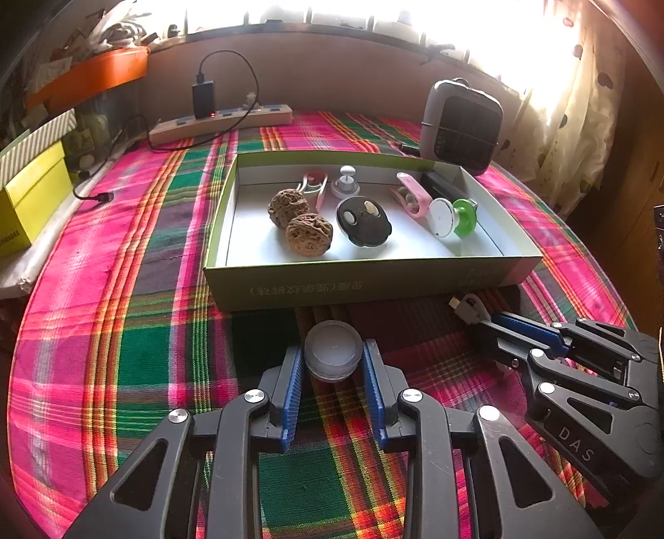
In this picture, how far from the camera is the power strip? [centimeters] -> 33.2cm.
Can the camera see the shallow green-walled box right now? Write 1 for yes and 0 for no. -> 1
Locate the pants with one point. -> No pants visible.
